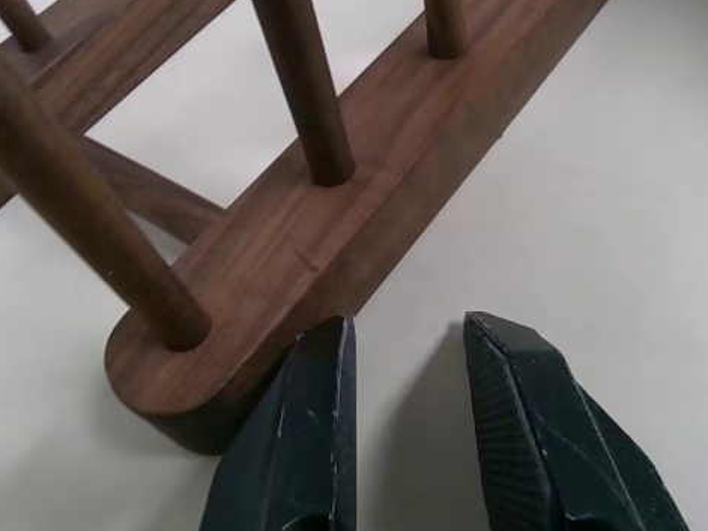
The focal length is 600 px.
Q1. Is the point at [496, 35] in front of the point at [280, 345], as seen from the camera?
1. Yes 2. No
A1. 2

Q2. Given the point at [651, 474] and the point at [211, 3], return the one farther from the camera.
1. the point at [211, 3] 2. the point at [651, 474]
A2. 1

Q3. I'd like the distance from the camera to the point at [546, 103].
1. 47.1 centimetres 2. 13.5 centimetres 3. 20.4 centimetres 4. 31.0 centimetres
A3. 2

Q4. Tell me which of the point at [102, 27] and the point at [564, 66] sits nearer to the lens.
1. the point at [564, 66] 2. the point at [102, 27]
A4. 1

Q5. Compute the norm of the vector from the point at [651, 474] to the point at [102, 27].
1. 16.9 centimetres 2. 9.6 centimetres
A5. 1

